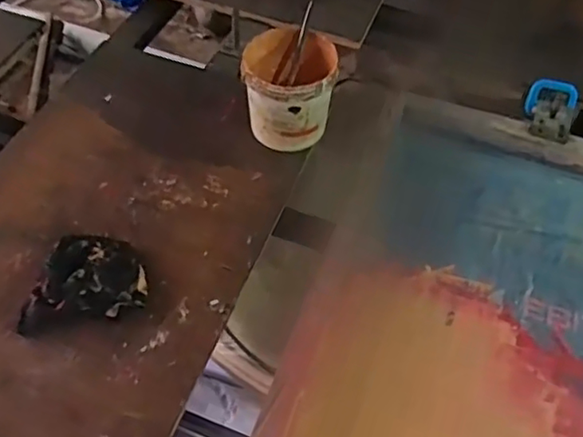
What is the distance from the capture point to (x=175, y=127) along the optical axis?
89.2cm

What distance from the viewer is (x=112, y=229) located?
0.78 meters

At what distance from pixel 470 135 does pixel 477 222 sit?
144 mm

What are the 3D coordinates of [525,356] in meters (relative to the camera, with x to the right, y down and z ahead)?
(0.269, 0.158, 0.682)

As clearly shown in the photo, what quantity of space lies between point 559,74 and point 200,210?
0.71 meters

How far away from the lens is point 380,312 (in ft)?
2.27

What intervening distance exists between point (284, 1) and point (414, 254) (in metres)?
0.56

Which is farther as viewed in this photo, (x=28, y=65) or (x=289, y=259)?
(x=28, y=65)

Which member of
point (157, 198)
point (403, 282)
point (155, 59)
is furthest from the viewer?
point (155, 59)

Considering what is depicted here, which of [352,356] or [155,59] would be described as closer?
[352,356]

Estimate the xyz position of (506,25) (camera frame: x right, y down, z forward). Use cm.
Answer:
(39.8, -35.7, 109.7)

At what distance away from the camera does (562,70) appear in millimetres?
1066

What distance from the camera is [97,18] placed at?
2.62 meters

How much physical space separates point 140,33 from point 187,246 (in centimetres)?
57.6

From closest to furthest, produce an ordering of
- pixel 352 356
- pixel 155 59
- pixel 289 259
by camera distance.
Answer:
pixel 352 356, pixel 155 59, pixel 289 259

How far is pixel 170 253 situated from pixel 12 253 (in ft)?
0.64

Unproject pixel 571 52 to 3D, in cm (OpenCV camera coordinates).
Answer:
(49.8, -29.6, 105.7)

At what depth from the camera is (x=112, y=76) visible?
0.96 m

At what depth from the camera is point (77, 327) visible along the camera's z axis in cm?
67.0

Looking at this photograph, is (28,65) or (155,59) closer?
(155,59)

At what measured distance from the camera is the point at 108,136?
860 millimetres

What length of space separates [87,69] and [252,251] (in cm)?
45.5

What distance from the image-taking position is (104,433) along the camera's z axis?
614 millimetres
